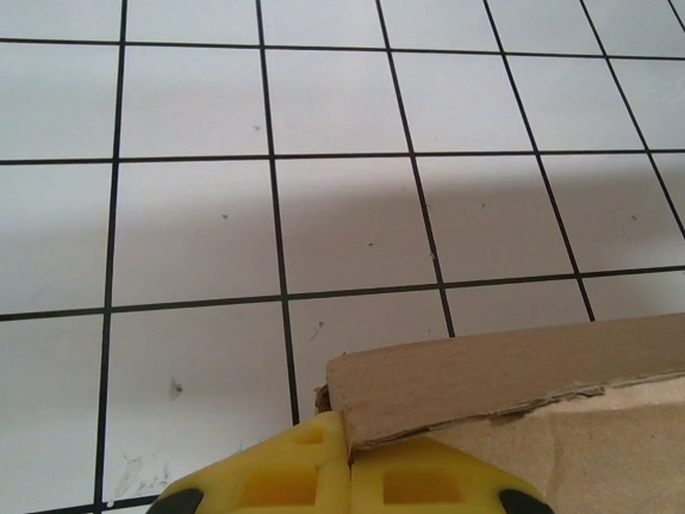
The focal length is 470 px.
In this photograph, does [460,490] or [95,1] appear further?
[95,1]

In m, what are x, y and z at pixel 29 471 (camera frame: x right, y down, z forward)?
(-0.153, 0.105, 0.224)

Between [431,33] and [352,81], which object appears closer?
[352,81]

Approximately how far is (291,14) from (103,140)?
17.8cm

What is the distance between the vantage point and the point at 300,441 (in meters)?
0.078

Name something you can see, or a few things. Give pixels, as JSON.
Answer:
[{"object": "box", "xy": [531, 373]}]

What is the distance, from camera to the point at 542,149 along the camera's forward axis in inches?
14.21

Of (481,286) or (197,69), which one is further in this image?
(197,69)

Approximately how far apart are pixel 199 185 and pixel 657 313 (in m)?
0.317

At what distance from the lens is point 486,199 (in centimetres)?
33.4

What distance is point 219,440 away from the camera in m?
0.244

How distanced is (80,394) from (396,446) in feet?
0.735

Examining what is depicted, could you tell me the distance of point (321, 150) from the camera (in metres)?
0.328

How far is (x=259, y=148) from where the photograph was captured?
0.321 meters

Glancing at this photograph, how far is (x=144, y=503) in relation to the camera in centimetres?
22.7

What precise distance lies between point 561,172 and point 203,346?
28.4 cm

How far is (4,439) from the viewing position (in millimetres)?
228

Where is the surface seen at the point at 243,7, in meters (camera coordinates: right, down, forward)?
(-0.078, -0.195, 0.371)
